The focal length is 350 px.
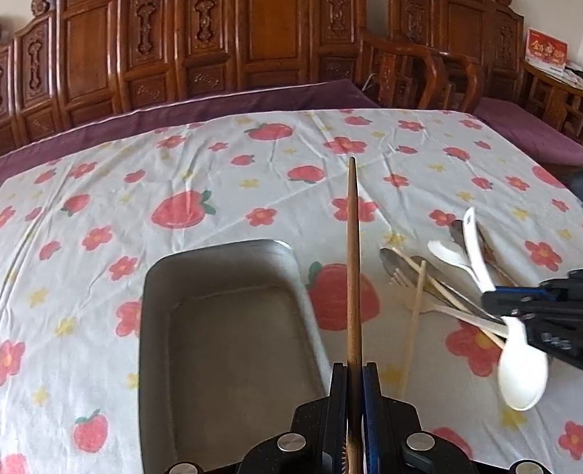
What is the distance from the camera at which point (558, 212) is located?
1.387 ft

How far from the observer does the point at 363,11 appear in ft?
3.696

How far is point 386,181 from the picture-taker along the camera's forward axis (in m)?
0.460

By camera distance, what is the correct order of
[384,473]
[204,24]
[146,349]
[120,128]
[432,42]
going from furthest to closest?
1. [432,42]
2. [204,24]
3. [120,128]
4. [146,349]
5. [384,473]

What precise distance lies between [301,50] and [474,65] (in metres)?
0.646

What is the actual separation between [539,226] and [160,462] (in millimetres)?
499

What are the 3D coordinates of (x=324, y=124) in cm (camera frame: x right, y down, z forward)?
(5.4, -20.8, 61.9)

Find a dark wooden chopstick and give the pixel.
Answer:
(353, 264)

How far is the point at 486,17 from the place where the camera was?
1.156m

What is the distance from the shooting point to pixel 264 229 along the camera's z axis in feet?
1.250

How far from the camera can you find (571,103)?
3.311 ft

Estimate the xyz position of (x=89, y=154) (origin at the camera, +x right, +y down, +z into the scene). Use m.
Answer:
(-0.398, -0.172, 0.590)

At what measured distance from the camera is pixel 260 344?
0.876ft

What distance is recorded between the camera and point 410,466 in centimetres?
6.5

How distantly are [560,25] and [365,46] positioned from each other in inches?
46.55

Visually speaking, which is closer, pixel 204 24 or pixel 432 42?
pixel 204 24

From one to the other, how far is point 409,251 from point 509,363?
16.6cm

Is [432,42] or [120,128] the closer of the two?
[120,128]
